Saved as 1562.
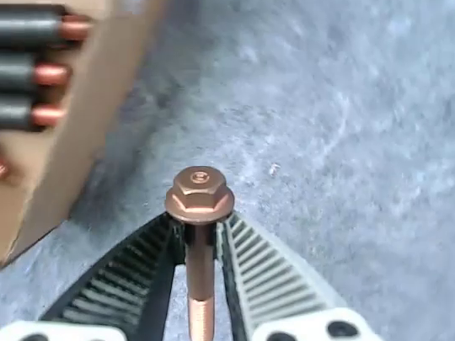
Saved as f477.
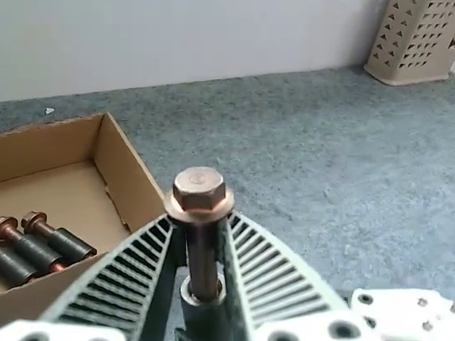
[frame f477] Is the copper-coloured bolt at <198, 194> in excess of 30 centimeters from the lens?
no
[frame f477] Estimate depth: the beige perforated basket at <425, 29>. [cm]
Measured from the camera, the beige perforated basket at <425, 29> is 54.9 centimeters away.
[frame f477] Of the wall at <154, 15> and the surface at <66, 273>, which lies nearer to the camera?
Weighing the wall at <154, 15> against the surface at <66, 273> for camera distance, the nearer is the surface at <66, 273>.
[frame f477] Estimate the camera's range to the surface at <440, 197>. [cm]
From the lens, the surface at <440, 197> is about 41.7 centimeters away.
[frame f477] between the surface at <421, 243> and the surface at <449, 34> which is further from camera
Between the surface at <421, 243> and the surface at <449, 34>, the one lying at greater depth is the surface at <449, 34>.
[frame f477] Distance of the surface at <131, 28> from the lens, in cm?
The z-distance from the camera to the surface at <131, 28> is 43.5 centimeters.
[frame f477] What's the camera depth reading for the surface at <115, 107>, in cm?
Relative to the camera, the surface at <115, 107> sits at a depth of 44.5 centimeters.
